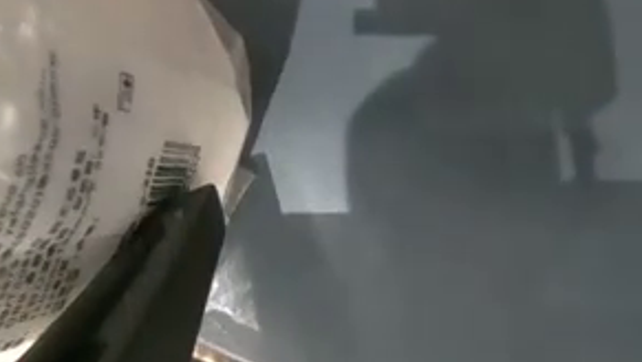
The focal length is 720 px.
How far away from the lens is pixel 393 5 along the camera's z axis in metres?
0.158

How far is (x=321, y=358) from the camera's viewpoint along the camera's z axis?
0.499 ft

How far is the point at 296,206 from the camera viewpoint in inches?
6.17

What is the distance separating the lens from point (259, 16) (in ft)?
0.533

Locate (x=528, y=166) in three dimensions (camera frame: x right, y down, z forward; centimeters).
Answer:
(4.4, -0.3, 15.0)

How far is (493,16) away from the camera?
15.4 centimetres

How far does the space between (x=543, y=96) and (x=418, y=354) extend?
0.061m

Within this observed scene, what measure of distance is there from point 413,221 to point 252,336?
0.042m

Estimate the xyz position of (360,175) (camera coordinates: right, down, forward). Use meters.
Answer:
(0.009, -0.001, 0.155)

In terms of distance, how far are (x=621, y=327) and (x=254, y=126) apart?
8.9 centimetres

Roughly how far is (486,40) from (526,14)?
1.0 cm

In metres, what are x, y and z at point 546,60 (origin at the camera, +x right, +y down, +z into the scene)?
(0.048, -0.026, 0.152)

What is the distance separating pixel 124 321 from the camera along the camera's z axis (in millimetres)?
98

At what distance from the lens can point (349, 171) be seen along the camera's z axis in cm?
15.6

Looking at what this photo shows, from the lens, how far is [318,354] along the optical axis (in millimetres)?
152

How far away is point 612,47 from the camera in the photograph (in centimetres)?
15.0

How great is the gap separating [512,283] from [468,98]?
4.1cm

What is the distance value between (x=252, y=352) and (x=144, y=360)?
0.194 ft
